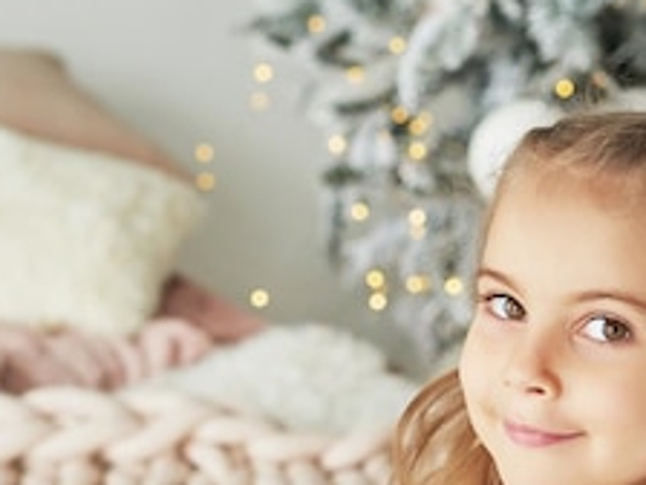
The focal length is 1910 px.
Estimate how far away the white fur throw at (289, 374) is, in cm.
191.1
